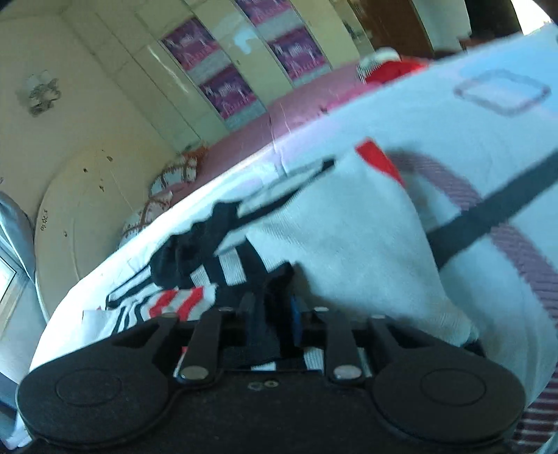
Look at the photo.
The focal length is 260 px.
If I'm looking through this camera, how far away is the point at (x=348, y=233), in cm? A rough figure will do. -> around 18 centimetres
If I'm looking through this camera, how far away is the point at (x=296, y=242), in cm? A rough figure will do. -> around 21 centimetres
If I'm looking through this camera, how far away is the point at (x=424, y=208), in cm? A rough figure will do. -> around 17 centimetres
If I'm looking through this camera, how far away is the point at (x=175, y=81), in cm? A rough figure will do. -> around 208 centimetres
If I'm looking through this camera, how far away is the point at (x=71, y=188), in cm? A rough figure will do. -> around 116 centimetres
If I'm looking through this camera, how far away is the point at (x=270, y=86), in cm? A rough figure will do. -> around 223 centimetres
